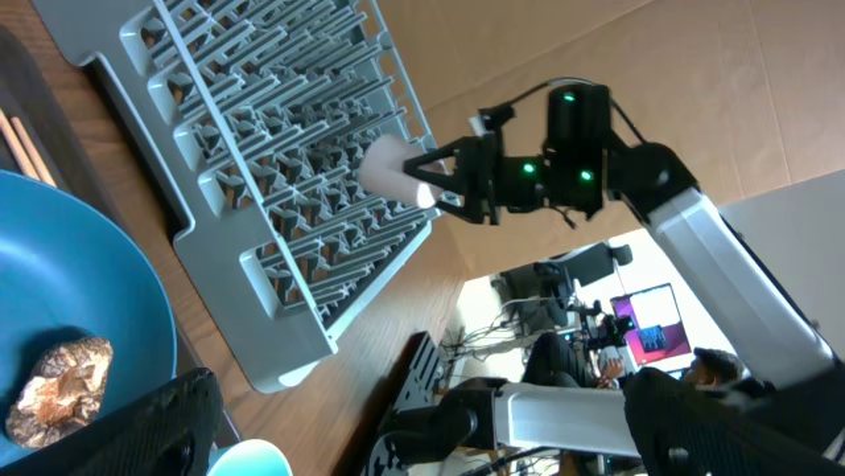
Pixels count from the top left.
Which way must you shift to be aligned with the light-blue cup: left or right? Left
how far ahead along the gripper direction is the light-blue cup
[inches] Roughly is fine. 5 inches
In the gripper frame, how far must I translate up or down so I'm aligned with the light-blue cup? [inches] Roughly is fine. 8 inches down
